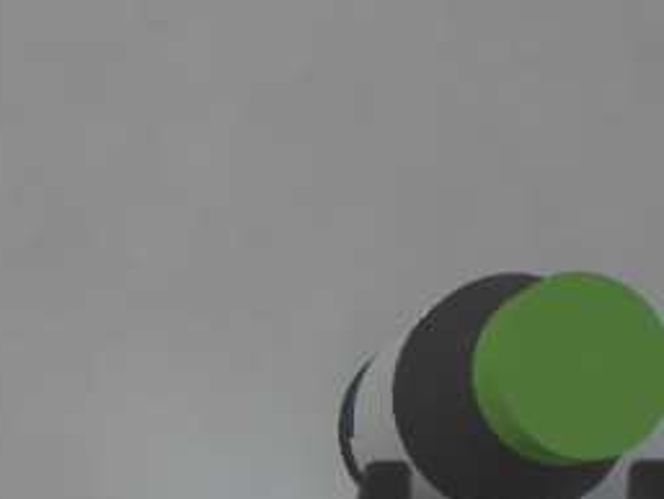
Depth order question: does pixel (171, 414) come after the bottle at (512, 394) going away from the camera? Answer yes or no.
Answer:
yes
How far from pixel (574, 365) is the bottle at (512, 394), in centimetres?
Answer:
1.1 centimetres
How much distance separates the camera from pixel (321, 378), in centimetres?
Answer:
28.5 centimetres
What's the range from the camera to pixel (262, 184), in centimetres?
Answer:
29.5 centimetres
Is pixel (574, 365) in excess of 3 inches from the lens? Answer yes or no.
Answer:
yes
